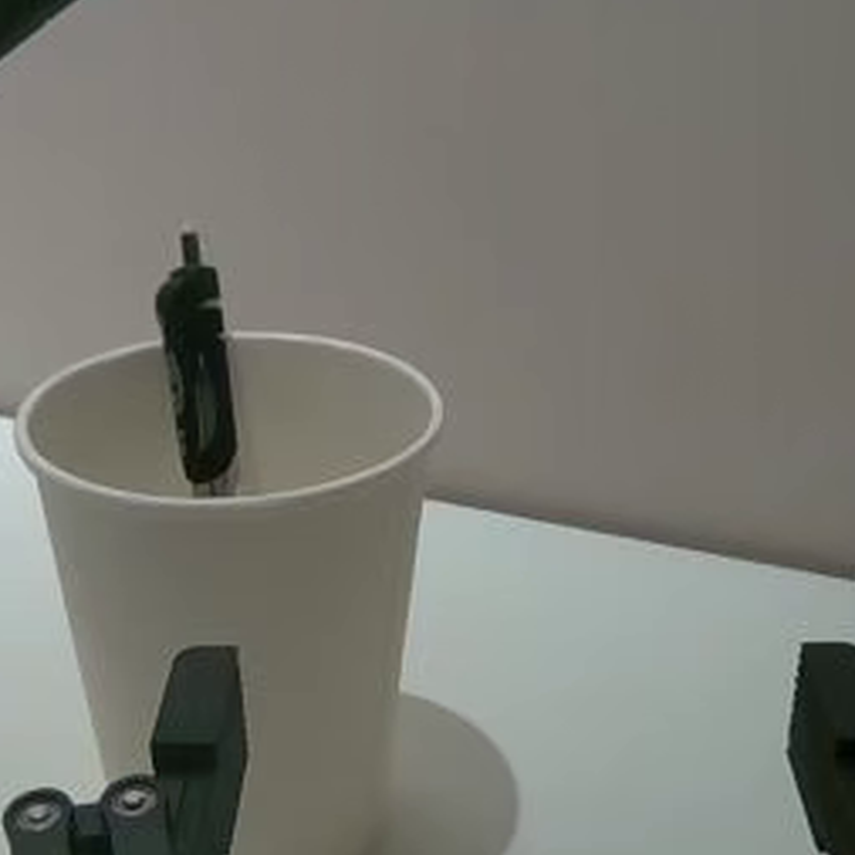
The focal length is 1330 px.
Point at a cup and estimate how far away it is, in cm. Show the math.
Location: (288, 569)
Edge pixels: (80, 663), (409, 574)
Apparent size = sqrt((409 - 80)^2 + (663 - 574)^2) = 341 px
Actual size: about 7.0 cm
Depth = focal length * actual size / apparent size = 1330 * 7.0 / 341 = 27.3 cm
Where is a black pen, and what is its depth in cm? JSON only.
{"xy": [194, 326], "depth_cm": 30.5}
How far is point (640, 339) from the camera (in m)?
0.440
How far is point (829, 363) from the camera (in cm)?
42.0
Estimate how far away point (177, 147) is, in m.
0.473
